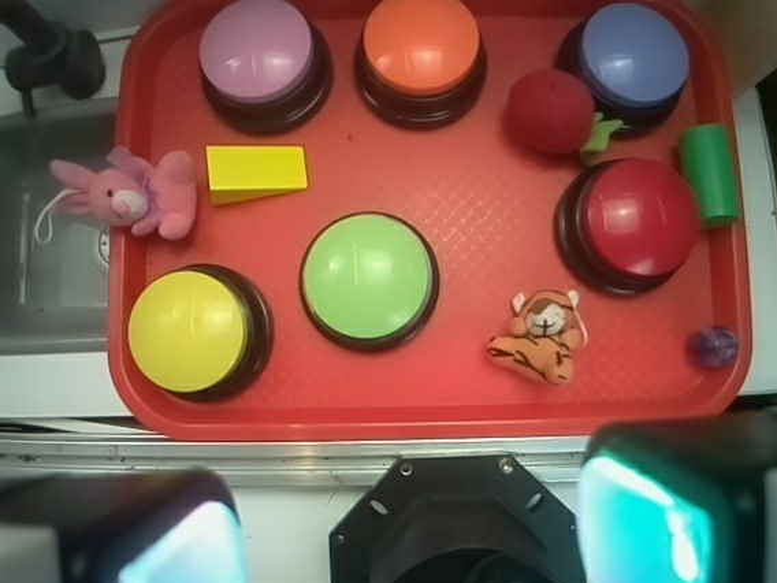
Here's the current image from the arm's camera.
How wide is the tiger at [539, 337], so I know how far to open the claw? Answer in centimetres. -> 4.2 centimetres.
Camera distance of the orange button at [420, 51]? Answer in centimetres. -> 26.1 centimetres.
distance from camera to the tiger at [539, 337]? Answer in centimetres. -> 26.5 centimetres.
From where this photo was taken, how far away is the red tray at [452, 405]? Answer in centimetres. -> 28.8 centimetres.
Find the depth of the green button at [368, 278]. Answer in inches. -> 10.0 inches.
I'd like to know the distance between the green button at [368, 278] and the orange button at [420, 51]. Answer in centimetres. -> 14.0 centimetres.
